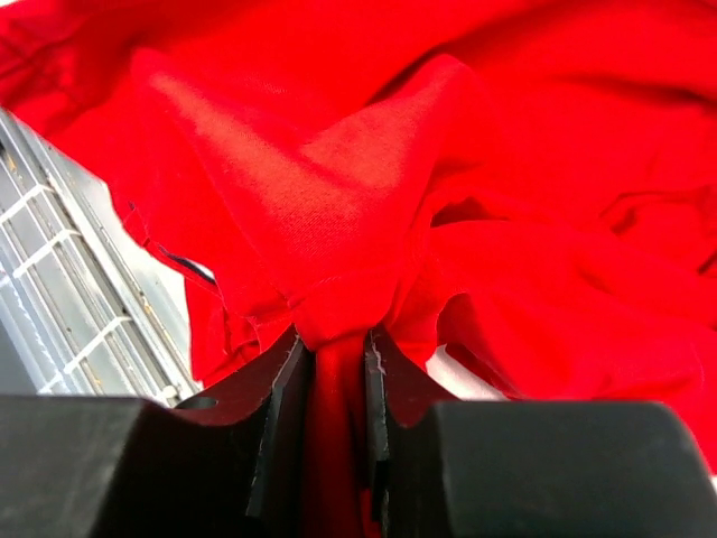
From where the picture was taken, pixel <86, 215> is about 0.365m away.
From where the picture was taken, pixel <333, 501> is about 0.098m away.
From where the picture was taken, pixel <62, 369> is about 0.349m away.
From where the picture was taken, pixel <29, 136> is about 0.392m away.
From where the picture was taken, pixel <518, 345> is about 0.237m away.
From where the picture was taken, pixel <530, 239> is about 0.242m away.
